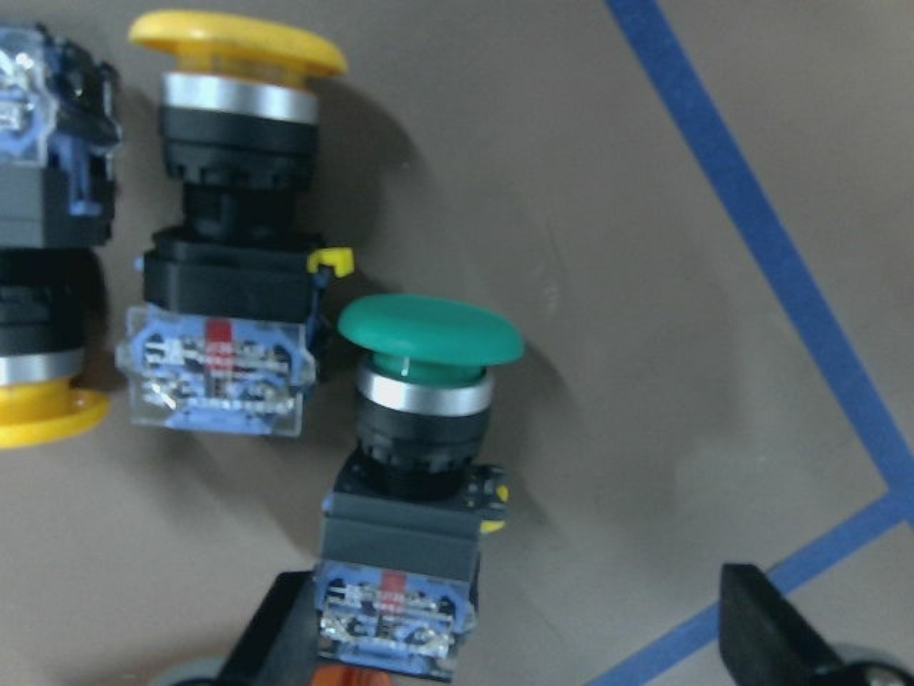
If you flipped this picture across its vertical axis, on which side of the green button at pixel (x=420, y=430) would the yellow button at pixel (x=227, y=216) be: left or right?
right
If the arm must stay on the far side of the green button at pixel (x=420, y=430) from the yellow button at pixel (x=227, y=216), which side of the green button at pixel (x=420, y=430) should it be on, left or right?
right
